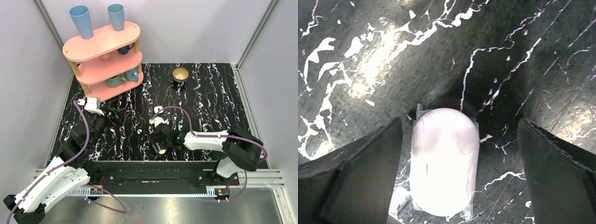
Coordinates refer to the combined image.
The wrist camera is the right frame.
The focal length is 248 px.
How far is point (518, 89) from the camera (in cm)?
14.7
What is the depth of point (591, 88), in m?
0.143
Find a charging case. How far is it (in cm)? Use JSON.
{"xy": [444, 162], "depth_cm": 13.1}
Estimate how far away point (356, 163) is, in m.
0.086
